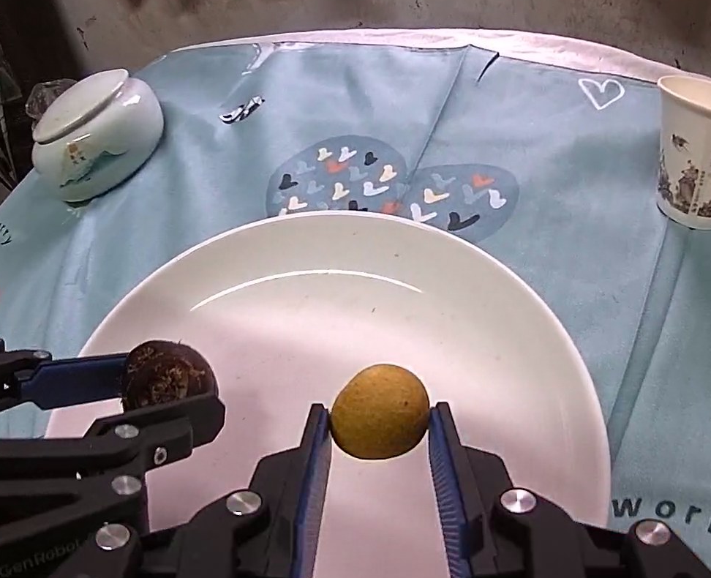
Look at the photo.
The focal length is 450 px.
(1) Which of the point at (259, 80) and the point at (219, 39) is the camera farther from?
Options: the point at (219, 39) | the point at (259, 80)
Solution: the point at (219, 39)
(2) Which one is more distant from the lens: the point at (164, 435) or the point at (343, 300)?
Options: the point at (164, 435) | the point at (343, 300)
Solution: the point at (343, 300)
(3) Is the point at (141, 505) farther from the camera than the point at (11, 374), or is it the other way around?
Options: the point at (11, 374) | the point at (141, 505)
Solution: the point at (11, 374)
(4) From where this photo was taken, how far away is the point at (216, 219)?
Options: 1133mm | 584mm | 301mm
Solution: 301mm
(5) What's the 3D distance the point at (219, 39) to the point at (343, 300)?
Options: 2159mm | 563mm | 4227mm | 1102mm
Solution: 1102mm
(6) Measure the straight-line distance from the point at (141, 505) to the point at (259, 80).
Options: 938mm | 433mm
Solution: 433mm
